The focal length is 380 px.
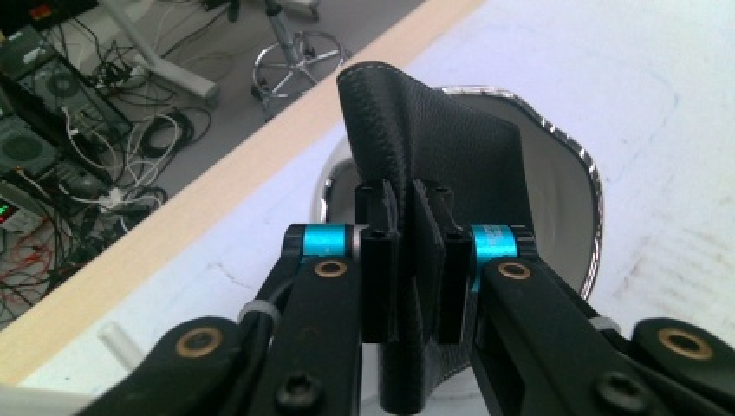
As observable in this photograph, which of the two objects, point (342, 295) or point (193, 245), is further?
point (193, 245)

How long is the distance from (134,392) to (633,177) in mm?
298

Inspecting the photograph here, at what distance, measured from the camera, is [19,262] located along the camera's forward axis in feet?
3.88

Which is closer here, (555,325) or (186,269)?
(555,325)

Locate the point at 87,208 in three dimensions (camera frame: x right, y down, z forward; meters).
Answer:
(-0.889, 0.002, 1.183)

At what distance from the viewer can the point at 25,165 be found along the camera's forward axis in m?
1.06

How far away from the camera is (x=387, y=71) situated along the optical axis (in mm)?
103

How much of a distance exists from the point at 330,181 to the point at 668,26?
349 millimetres

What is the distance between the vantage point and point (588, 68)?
312 mm

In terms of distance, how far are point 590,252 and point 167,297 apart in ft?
0.89

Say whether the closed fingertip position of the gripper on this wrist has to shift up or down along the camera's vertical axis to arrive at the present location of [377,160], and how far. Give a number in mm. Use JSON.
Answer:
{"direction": "up", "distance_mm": 21}

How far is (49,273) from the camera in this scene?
1139 mm

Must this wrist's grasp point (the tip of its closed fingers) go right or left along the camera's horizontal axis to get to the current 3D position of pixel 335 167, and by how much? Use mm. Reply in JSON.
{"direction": "left", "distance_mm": 23}

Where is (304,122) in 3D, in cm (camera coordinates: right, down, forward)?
(-6.0, -8.2, 35.8)

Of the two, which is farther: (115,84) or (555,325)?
(115,84)

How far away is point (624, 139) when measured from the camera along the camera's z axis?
271mm

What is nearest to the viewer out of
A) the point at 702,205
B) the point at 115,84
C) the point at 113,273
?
the point at 702,205

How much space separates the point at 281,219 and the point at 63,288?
199 mm

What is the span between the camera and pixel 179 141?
130.9 centimetres

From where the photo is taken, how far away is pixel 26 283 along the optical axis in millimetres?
1137

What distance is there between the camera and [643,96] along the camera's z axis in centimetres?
28.8

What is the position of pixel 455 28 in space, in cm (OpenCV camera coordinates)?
(8.6, -17.7, 37.0)

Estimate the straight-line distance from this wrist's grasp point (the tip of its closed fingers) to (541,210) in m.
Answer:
0.10

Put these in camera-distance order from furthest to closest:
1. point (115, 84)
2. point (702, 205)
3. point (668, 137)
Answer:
point (115, 84) > point (668, 137) > point (702, 205)

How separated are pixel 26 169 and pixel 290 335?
4.593 ft

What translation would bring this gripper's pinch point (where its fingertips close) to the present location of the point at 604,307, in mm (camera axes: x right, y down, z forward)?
(127, 50, 102)

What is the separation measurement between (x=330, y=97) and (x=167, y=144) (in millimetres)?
1167
